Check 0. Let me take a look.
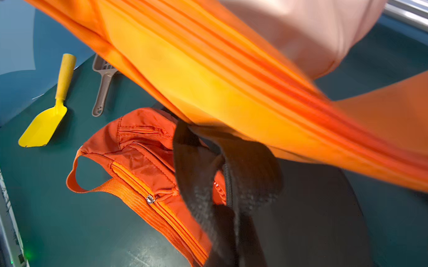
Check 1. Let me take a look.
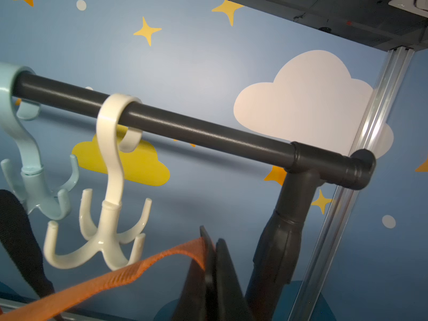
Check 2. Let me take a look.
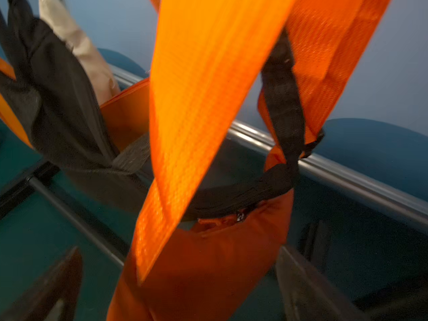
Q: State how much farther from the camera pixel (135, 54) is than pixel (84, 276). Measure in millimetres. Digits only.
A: 241
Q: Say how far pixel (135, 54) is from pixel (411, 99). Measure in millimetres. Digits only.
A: 621
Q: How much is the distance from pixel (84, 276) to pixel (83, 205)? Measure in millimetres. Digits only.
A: 136
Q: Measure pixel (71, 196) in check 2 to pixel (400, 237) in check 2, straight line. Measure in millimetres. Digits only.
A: 706
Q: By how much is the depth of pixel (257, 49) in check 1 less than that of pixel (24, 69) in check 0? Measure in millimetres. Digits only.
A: 75
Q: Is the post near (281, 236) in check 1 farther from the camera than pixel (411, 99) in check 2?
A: No
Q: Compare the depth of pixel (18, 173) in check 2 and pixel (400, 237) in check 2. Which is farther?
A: pixel (400, 237) in check 2
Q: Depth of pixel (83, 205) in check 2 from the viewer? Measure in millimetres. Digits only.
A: 459
